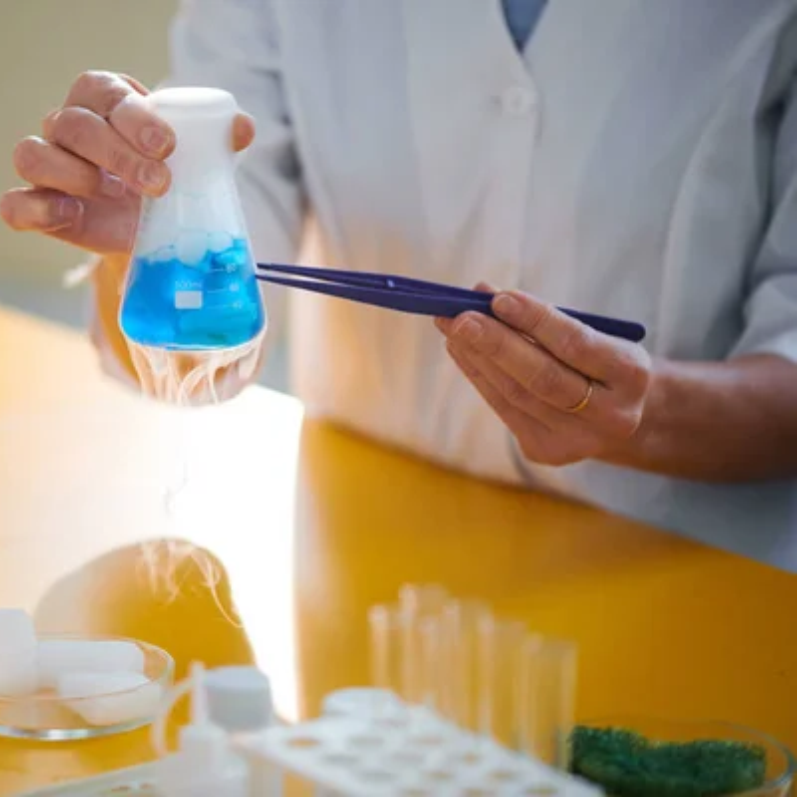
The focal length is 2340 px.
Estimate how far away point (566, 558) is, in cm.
119.6
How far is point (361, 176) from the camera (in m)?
1.461
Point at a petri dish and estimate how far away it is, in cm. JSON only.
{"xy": [60, 708], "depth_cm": 97.4}
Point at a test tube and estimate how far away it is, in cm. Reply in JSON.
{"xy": [503, 680], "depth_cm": 85.9}
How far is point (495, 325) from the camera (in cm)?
111.7
